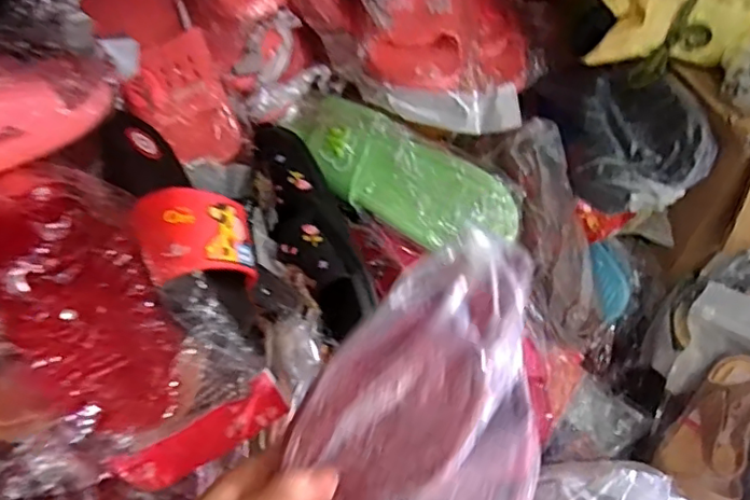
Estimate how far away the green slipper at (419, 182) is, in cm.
70.3
